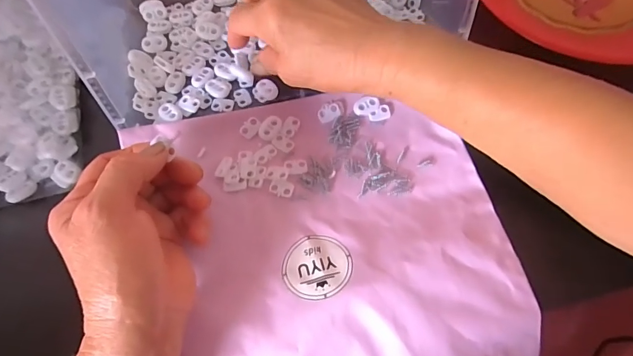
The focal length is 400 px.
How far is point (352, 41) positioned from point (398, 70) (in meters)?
0.04

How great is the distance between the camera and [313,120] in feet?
1.09

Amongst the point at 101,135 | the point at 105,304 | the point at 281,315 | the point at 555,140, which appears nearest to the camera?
the point at 105,304

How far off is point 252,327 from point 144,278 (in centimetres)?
8.1

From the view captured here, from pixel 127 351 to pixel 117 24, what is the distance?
11.96 inches

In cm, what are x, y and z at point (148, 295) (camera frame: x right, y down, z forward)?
(-8.9, 6.2, 20.9)

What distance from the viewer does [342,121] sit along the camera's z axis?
1.085ft

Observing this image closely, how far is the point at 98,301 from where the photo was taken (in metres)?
0.20

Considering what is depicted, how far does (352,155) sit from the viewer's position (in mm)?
319

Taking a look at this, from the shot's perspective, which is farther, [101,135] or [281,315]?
[101,135]

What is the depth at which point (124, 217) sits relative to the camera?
21.4cm

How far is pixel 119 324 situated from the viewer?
0.20 metres

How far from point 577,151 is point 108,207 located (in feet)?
0.84

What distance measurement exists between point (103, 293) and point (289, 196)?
5.61 inches

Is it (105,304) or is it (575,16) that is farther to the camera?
(575,16)

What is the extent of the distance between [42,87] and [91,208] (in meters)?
0.18

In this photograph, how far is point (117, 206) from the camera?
0.21 m

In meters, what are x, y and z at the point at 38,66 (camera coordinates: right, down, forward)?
(-0.234, -0.094, 0.334)

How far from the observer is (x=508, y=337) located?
10.45 inches

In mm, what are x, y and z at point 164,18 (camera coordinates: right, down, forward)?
(-142, -150, 376)

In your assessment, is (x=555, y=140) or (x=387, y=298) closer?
(x=555, y=140)

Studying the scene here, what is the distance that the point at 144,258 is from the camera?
0.21 meters

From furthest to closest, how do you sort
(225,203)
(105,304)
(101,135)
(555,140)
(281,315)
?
1. (101,135)
2. (225,203)
3. (281,315)
4. (555,140)
5. (105,304)
